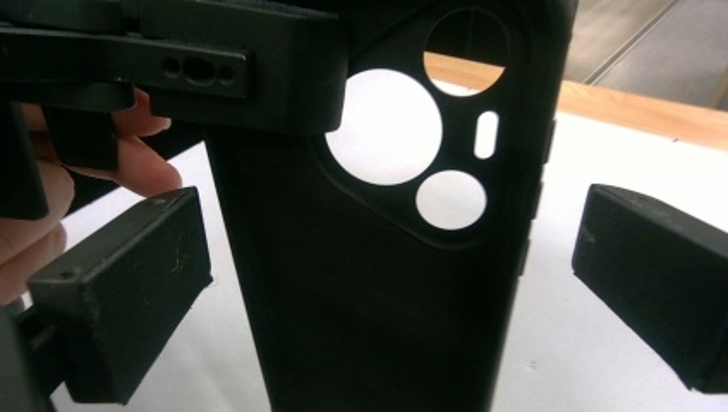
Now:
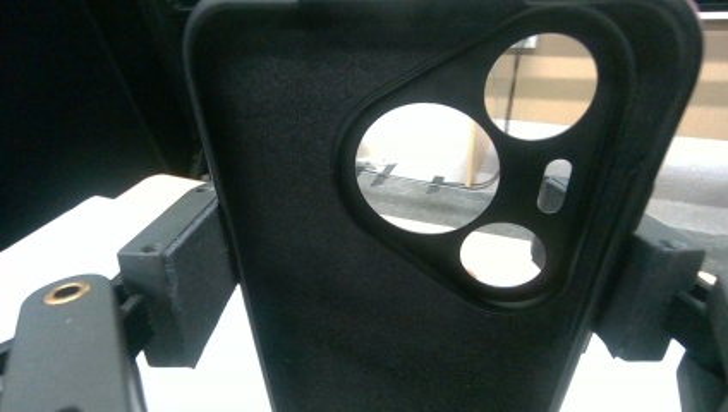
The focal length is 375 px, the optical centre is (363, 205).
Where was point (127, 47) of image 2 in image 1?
out of view
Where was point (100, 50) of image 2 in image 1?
out of view
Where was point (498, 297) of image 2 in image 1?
on the gripper
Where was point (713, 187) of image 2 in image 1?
out of view
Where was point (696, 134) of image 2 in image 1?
out of view
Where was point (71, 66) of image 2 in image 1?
out of view
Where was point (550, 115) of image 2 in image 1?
out of view
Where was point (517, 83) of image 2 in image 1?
out of view
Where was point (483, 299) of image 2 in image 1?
on the gripper
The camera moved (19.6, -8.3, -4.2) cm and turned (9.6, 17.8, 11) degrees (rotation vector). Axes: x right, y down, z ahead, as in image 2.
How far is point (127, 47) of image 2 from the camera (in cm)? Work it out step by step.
Match in image 1: out of view, so can't triangulate
Depth ~ 123.4 cm
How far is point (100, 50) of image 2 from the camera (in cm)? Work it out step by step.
Match in image 1: out of view, so can't triangulate
Depth ~ 116.0 cm
